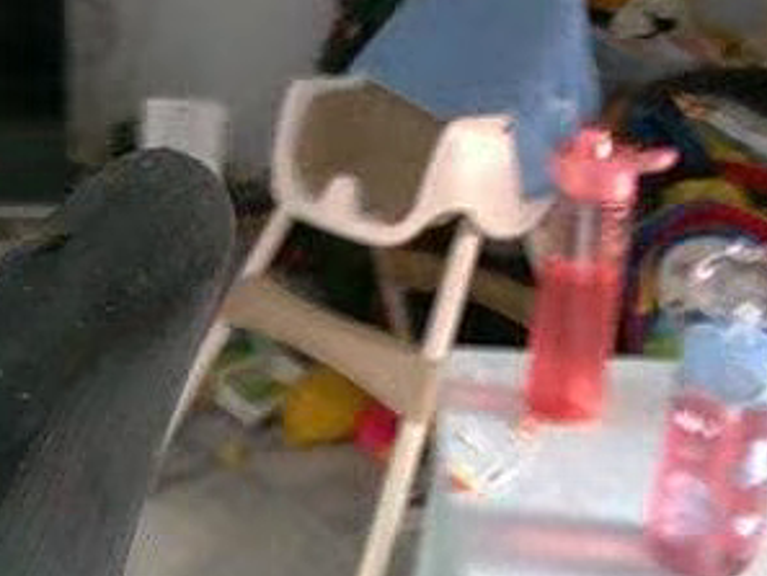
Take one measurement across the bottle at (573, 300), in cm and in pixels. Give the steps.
Actual size ≈ 25.6 cm
Opposite edges: (540, 414), (619, 146)
Apparent size = √((619 - 540)² + (414 - 146)²) = 279 px
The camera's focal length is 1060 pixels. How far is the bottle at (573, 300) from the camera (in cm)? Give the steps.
Depth = focal length · actual size / apparent size = 1060 · 25.6 / 279 = 97.3 cm
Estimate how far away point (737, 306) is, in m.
0.758
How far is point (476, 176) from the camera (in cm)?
134.6
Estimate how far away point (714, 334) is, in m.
0.725
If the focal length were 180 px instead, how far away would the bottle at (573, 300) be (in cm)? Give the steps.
Depth = focal length · actual size / apparent size = 180 · 25.6 / 279 = 16.5 cm
